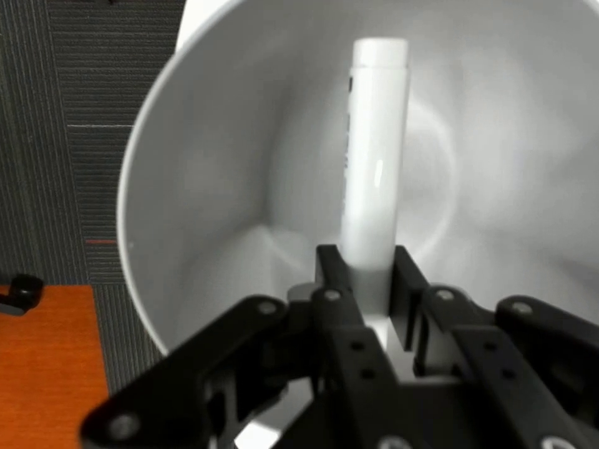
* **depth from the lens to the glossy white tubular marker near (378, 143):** 14.3 cm
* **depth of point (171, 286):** 16.9 cm
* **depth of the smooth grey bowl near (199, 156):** 16.7 cm
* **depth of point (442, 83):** 19.1 cm
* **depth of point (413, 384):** 9.6 cm
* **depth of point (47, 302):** 100.9 cm
